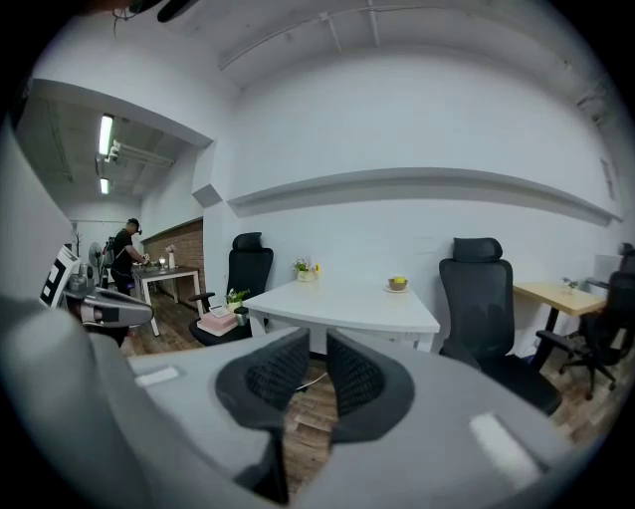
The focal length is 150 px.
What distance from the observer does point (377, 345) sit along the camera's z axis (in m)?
0.081

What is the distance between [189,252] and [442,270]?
318.8 cm

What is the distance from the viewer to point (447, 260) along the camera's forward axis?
29.13 inches

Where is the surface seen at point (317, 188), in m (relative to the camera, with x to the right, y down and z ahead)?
(0.003, -0.520, 1.131)

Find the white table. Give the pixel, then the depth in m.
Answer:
[337,298], 0.736 m

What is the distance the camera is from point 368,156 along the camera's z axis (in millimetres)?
833

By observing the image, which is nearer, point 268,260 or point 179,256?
point 268,260

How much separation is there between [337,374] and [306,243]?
44.26 inches

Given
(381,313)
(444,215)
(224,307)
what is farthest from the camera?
(224,307)

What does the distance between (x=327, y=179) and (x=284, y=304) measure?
0.859 m

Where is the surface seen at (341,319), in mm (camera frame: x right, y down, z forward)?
(88, 235, 516)

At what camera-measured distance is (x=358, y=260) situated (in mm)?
1052

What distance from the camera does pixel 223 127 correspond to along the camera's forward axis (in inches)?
46.25

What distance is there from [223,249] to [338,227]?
111.1cm

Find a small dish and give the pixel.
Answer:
(397, 286)

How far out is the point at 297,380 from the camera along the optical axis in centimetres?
7.8

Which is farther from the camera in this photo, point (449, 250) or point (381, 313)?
point (449, 250)

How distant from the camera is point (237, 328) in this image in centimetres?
95.6

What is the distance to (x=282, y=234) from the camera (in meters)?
1.272
